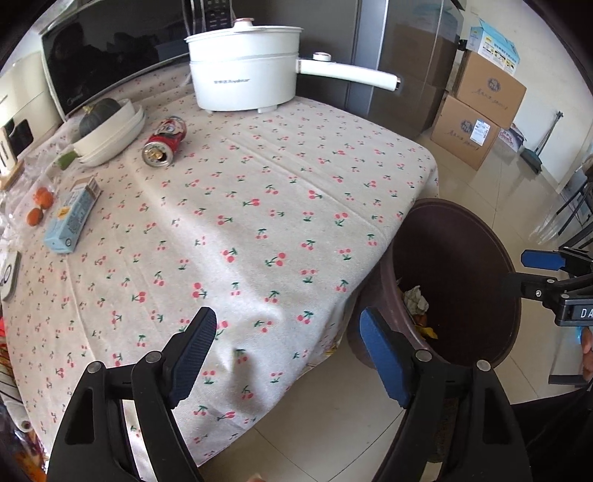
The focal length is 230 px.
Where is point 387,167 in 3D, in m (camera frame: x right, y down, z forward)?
(0.134, -0.114, 0.279)

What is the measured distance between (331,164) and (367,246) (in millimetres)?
130

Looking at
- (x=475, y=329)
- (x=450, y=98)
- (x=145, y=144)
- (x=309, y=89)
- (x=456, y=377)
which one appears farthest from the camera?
(x=450, y=98)

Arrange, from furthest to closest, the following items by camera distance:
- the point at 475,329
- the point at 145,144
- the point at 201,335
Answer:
1. the point at 475,329
2. the point at 145,144
3. the point at 201,335

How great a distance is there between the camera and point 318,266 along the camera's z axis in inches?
7.47

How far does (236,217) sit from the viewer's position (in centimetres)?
22.0

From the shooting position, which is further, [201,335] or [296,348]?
[296,348]

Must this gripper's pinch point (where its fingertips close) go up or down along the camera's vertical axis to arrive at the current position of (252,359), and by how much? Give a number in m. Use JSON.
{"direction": "down", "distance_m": 0.050}

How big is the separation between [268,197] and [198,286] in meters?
0.116

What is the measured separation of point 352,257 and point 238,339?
0.388 ft

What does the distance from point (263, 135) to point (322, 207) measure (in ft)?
0.577

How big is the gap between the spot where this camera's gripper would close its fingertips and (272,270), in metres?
0.060

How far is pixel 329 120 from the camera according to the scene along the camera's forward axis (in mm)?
359

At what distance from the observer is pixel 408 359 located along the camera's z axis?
6.9 cm

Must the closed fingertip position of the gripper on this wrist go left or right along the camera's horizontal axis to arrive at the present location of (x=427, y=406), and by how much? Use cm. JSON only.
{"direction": "right", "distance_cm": 4.1}

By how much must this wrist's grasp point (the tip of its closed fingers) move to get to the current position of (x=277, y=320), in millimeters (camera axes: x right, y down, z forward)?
(-10, 18, 34)

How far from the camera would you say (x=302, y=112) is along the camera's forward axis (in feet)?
1.231

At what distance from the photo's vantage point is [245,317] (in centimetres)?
16.9

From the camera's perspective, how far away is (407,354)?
7.2cm

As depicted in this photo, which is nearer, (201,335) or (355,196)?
(201,335)

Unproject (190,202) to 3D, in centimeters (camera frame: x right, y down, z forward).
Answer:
(-11.1, -5.2, 23.2)

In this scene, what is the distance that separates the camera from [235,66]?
11.08 inches

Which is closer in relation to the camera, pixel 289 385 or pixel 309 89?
pixel 289 385

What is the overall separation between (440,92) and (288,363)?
127.6 centimetres

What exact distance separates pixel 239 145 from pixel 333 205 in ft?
0.567

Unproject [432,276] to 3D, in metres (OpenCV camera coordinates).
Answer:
(0.300, 0.055, 0.408)

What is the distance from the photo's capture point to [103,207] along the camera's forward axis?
24.1 centimetres
